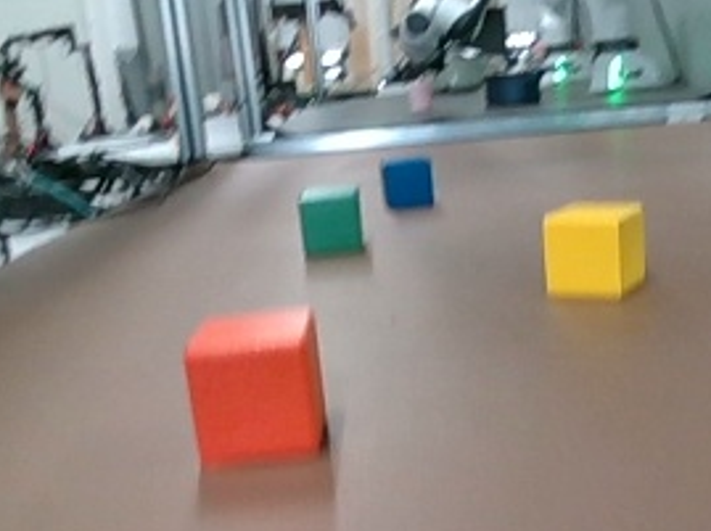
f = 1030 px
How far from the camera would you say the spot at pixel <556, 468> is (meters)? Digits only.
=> 0.375
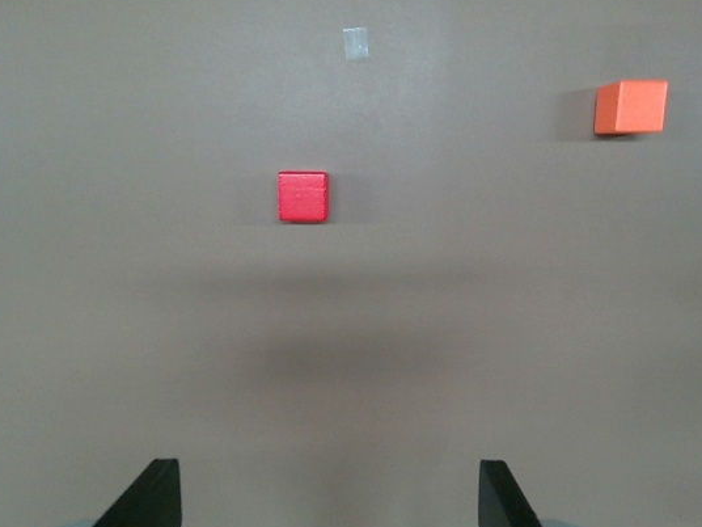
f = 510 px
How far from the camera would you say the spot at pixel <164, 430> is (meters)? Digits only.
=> 0.621
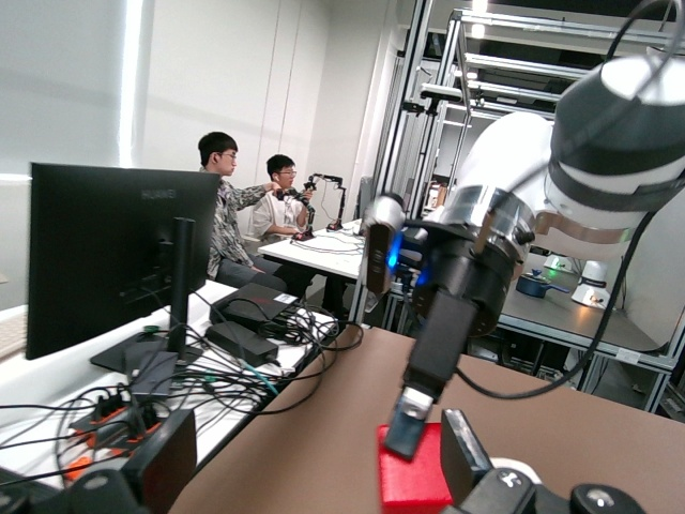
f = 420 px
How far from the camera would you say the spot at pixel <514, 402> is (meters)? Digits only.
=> 1.073
